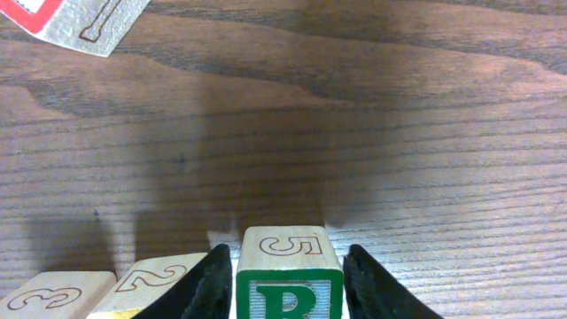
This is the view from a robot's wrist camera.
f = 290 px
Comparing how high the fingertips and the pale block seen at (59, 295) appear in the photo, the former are higher.
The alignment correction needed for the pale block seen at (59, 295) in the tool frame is 0.073 metres left and 0.009 metres down.
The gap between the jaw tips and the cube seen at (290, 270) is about 0.017 metres.
